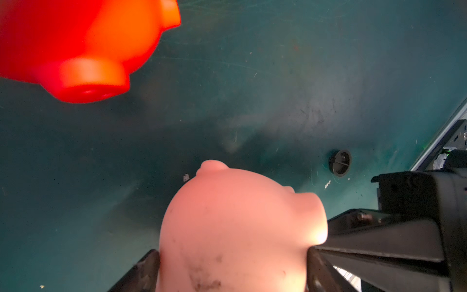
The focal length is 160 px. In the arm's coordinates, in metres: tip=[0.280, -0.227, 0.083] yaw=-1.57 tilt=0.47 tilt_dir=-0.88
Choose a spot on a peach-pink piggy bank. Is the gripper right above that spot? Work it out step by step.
Peach-pink piggy bank: pixel (240, 228)
Going straight down, the gripper lands at: (231, 243)
Offset right in the image ~ 0.000 m
Offset up in the image ~ 0.018 m
Image right, in the arm's axes = (cos(yaw), sin(yaw)) = (cos(-1.57), sin(-1.57)) = (0.001, -1.000)
Image up, in the arm's axes = (-sin(yaw), cos(yaw)) = (1.000, 0.001)
Move = offset right * image right + offset up * image up = 0.000 * (0.001, -1.000) + 0.018 * (1.000, 0.001) = (0.018, 0.000) m
Goal = tip + move = (0.280, -0.227) + (0.018, 0.000) = (0.298, -0.227) m
Distance to move = sqrt(0.018**2 + 0.000**2) = 0.018 m
Lined up (within 0.02 m)? 0.018 < 0.02, so yes
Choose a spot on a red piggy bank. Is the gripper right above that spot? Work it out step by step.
Red piggy bank: pixel (73, 47)
Going straight down, the gripper lands at: (231, 243)
Offset right in the image ~ -0.059 m
Offset up in the image ~ 0.090 m
Image right, in the arm's axes = (cos(yaw), sin(yaw)) = (cos(-1.57), sin(-1.57)) = (0.001, -1.000)
Image up, in the arm's axes = (-sin(yaw), cos(yaw)) = (1.000, 0.001)
Move = offset right * image right + offset up * image up = -0.059 * (0.001, -1.000) + 0.090 * (1.000, 0.001) = (0.090, 0.059) m
Goal = tip + move = (0.280, -0.227) + (0.090, 0.059) = (0.370, -0.168) m
Distance to move = sqrt(0.090**2 + 0.059**2) = 0.108 m
Lined up (within 0.02 m)? 0.108 >= 0.02, so no
